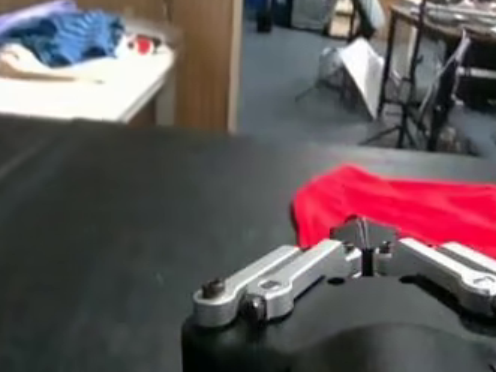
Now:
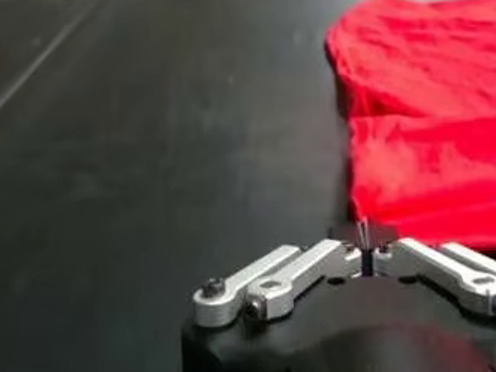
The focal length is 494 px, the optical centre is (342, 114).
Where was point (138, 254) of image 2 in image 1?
out of view
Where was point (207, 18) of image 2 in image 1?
[159, 186]
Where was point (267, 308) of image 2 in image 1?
moved
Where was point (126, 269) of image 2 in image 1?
out of view
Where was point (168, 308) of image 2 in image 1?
out of view
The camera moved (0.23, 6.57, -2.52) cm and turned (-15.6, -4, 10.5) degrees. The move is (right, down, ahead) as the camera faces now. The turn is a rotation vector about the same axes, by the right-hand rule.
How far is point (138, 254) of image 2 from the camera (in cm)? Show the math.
In image 1: out of view, so can't triangulate
Depth ≈ 25.0 cm
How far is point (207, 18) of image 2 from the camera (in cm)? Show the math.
In image 1: (159, 186)
Lens distortion: small
With the camera's turn undone = (159, 186) rotated by (15.6, 4, -10.5) degrees = (202, 79)
Shift in y = 79 - 18 = 61 px
Pixels from centre = 79 - 114 = -35 px
Depth = (focal length * move down - pixels from centre * move ahead) / shift = (494 * 6.57 - (-35) * (-2.52)) / 61 = (3245.58 - 88.2) / 61 = 3157.38 / 61 = 51.8 cm
